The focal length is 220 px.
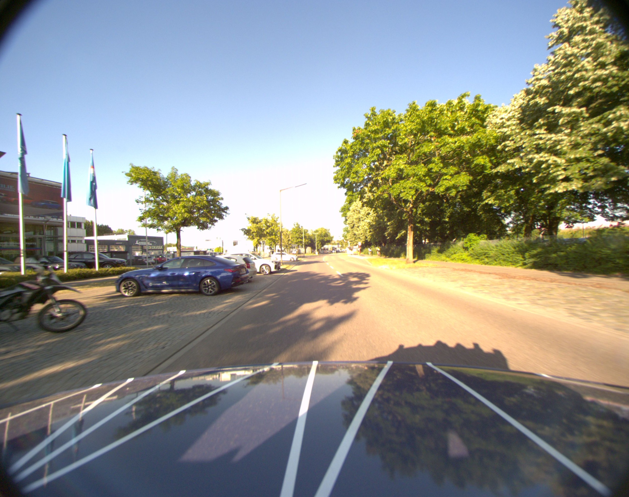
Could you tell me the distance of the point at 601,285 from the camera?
8.54 metres

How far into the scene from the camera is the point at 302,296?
808 centimetres

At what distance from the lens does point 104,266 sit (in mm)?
18151

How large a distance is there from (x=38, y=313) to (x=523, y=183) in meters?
26.1

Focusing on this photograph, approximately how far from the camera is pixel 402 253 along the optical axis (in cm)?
3182

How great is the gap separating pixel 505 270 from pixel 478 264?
2.73 metres

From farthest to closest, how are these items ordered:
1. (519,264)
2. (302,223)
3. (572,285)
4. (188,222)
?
1. (302,223)
2. (188,222)
3. (519,264)
4. (572,285)

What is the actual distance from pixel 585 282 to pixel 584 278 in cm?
133

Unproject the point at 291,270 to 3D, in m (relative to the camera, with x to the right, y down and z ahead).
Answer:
(-2.06, 1.72, 19.07)

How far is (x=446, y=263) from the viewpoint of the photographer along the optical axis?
20966 mm

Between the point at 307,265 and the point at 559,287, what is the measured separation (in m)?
19.1

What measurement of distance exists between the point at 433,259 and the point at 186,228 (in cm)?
2344

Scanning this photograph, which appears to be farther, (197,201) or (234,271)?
(197,201)

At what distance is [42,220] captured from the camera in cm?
1753

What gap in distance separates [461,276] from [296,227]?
47448 millimetres

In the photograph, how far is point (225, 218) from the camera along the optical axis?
18749 millimetres

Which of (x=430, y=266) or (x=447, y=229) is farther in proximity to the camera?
(x=447, y=229)

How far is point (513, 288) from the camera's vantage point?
8.95 meters

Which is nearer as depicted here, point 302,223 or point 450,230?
point 450,230

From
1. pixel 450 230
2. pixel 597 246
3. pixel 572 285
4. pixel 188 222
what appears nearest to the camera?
pixel 572 285

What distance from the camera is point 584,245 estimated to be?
1153 cm

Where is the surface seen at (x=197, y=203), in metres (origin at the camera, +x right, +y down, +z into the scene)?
(-8.28, -3.30, 15.51)

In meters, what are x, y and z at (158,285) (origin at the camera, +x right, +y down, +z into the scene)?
(-5.58, 1.22, 7.83)
